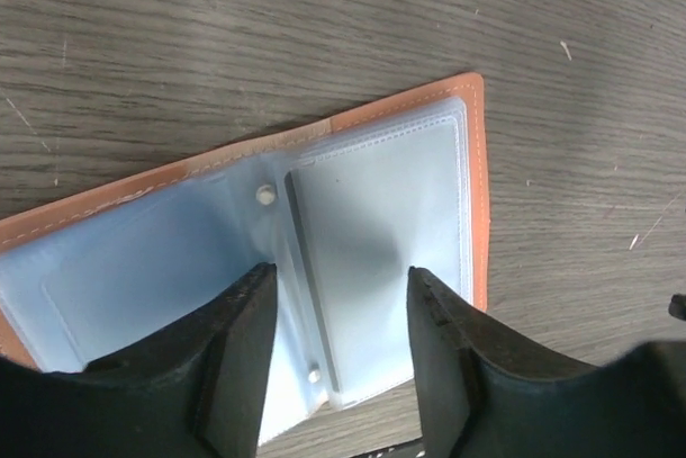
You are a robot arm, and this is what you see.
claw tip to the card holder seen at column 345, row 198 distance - 25 millimeters
